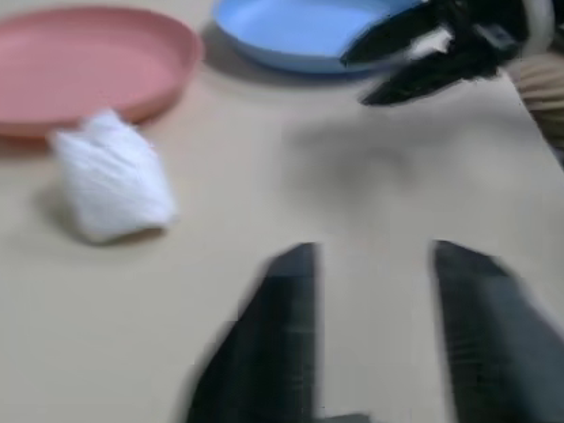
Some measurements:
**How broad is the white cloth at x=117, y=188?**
The white cloth at x=117, y=188: about 4.8 centimetres.

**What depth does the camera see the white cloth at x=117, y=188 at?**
The depth is 26.6 centimetres.

